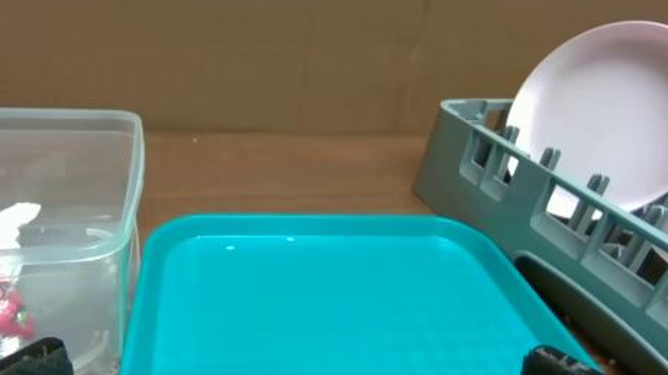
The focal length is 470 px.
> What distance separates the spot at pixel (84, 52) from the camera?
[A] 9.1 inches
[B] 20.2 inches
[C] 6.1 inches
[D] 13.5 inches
[B] 20.2 inches
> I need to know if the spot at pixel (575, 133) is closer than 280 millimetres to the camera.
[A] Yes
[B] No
[B] No
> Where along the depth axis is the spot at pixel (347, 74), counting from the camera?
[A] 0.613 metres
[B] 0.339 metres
[A] 0.613 metres
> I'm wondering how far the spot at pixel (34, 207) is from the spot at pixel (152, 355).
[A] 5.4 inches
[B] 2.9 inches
[A] 5.4 inches
